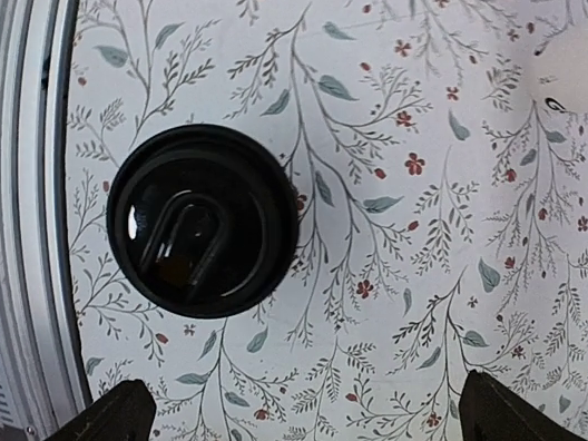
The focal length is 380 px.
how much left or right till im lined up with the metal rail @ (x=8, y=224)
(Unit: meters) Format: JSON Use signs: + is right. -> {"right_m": -0.250}
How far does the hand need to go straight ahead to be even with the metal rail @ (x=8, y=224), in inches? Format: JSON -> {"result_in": 6.6}
